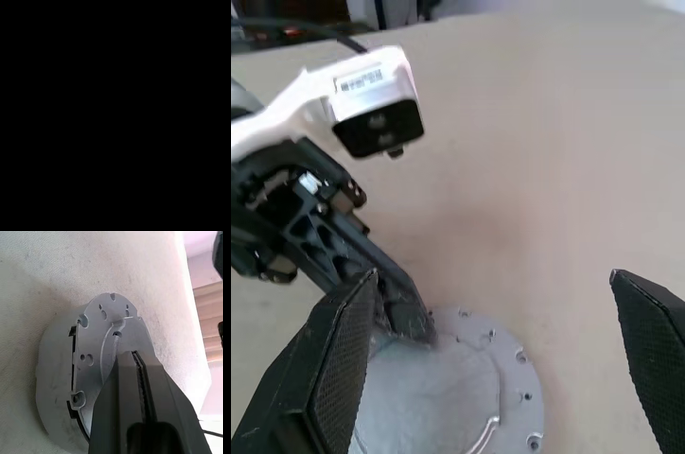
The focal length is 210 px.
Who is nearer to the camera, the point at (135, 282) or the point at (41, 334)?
The point at (41, 334)
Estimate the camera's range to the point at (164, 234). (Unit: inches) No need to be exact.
About 16 inches
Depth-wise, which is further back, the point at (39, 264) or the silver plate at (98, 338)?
The point at (39, 264)
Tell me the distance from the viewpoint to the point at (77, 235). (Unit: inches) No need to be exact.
About 6 inches
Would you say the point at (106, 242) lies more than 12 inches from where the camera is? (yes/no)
No
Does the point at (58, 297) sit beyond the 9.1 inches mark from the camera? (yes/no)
No
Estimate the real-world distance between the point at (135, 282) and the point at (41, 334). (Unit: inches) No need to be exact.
About 6 inches
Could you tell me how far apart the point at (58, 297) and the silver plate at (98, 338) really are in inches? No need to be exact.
About 2 inches
